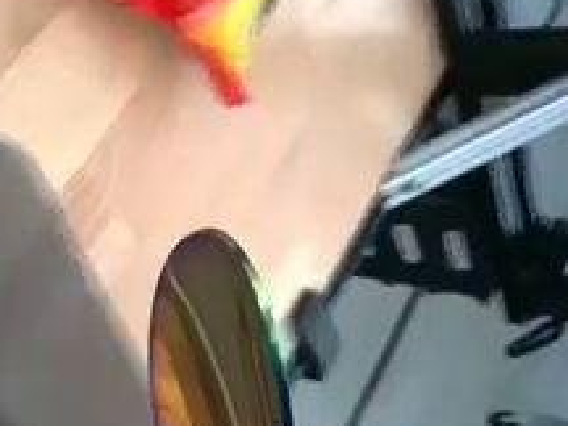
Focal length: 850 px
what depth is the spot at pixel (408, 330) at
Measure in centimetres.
271.9 centimetres
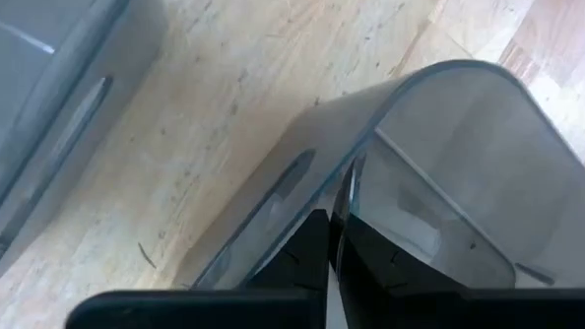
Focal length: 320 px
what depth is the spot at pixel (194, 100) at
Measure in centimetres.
13.3 centimetres
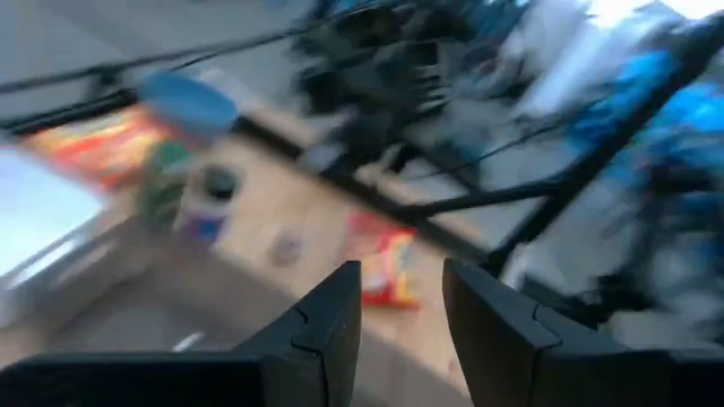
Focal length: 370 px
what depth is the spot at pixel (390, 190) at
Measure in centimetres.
81.5 centimetres
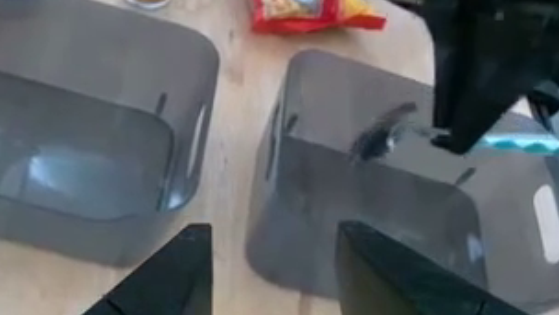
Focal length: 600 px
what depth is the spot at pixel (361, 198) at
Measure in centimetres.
44.0 centimetres
